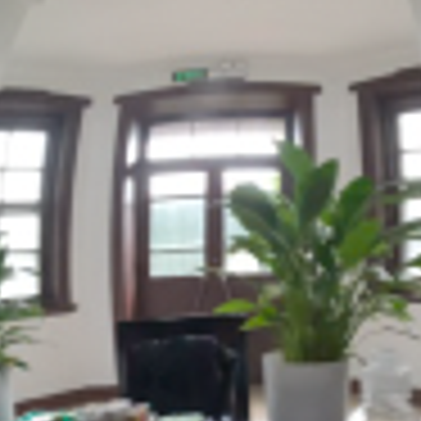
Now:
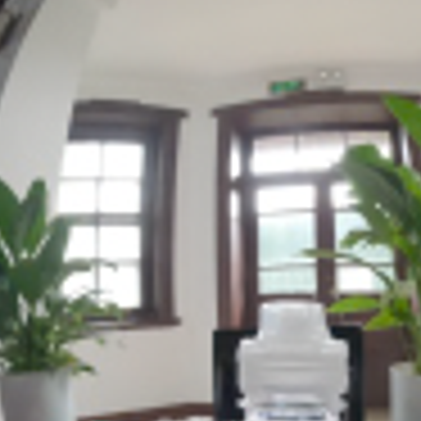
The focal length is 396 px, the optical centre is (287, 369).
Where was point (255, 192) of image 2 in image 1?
[150, 178]
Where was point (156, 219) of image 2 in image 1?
[55, 207]
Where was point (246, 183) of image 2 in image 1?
[141, 169]
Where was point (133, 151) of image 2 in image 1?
[37, 139]
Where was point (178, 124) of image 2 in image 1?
[81, 112]
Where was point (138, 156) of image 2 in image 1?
[41, 144]
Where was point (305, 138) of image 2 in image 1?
[201, 124]
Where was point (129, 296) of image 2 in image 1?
[28, 284]
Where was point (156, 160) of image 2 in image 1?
[58, 148]
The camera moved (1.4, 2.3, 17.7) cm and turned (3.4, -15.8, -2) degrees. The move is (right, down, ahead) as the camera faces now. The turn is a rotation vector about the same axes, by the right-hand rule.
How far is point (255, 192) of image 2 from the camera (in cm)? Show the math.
In image 1: (150, 178)
Lens distortion: too large to triangulate
Depth ≈ 365.0 cm
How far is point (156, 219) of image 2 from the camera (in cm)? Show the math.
In image 1: (55, 207)
Lens distortion: too large to triangulate
Depth ≈ 337.7 cm
